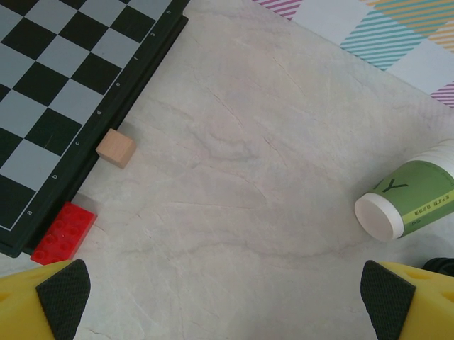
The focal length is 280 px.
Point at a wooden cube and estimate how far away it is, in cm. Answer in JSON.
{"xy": [115, 148], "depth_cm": 30.1}
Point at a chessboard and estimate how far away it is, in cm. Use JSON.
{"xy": [79, 59], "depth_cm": 30.6}
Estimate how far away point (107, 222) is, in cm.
30.9
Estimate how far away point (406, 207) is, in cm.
31.9
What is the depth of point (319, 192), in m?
0.375
